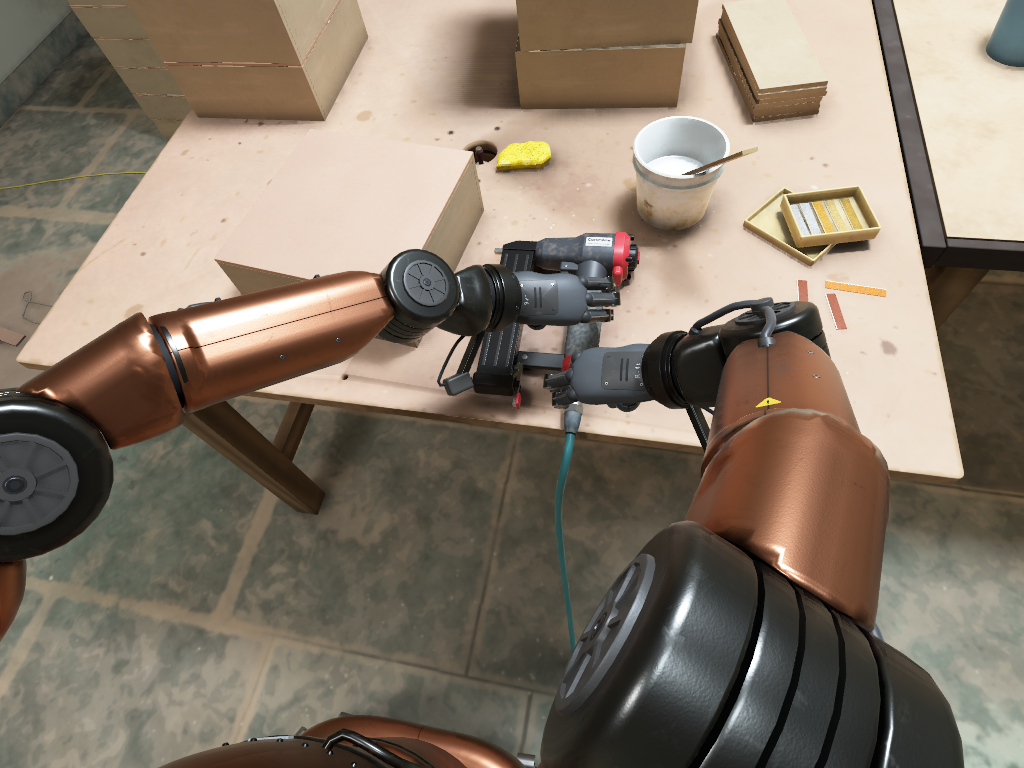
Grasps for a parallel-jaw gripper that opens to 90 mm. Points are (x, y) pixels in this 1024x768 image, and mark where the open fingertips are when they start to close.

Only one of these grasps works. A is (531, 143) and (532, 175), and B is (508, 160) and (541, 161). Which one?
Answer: A

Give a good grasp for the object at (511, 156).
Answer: [[495, 161], [554, 160]]

